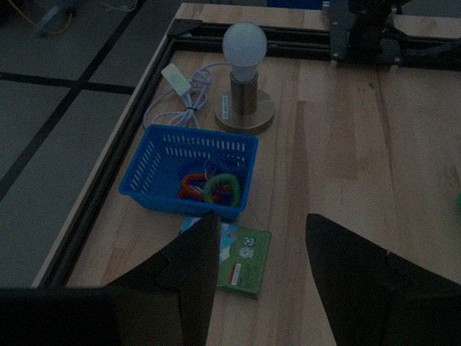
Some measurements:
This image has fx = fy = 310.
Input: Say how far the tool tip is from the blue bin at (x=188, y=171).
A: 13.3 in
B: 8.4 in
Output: A
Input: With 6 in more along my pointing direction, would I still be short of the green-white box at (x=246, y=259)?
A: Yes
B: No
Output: A
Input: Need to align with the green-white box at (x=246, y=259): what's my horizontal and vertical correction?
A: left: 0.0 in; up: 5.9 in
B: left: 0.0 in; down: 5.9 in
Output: B
